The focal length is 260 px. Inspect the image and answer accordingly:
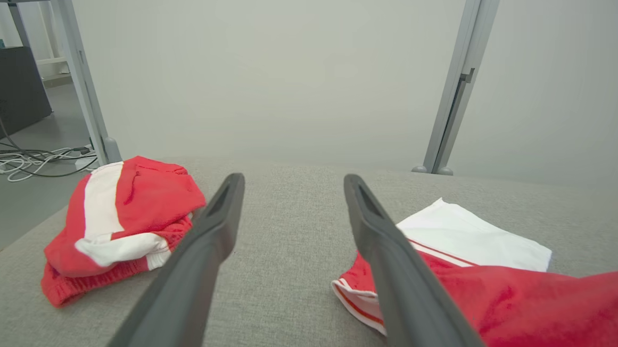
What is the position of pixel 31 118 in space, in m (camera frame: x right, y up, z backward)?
(-1.656, 0.329, -1.417)

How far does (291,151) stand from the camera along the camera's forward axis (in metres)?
0.75

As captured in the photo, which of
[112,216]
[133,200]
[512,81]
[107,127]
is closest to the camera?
[112,216]

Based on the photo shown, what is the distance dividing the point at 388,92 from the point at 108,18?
738mm

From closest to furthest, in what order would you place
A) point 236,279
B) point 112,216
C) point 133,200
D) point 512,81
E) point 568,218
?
point 236,279 < point 112,216 < point 133,200 < point 568,218 < point 512,81

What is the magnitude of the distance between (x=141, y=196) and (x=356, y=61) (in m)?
0.53

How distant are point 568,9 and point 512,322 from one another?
69.7 centimetres

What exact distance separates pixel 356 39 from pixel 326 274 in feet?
1.77

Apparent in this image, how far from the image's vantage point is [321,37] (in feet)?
1.95

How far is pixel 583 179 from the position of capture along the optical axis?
0.68 meters

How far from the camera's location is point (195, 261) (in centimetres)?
6.9

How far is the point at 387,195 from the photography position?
35.4 centimetres

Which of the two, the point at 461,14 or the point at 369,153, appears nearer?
the point at 461,14

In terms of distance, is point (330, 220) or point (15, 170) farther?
point (15, 170)

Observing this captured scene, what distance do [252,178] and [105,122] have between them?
27.33 inches

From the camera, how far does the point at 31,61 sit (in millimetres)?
1354

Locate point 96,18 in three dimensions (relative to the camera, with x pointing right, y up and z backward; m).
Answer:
(-0.554, 0.403, -0.622)

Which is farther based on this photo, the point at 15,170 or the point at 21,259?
the point at 15,170

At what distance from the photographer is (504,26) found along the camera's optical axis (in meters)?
0.54

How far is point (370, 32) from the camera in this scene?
0.58 metres

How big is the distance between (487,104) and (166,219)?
0.72 m

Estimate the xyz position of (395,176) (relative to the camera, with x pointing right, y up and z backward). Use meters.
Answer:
(0.137, -0.006, -0.419)

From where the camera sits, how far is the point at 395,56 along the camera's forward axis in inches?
23.40
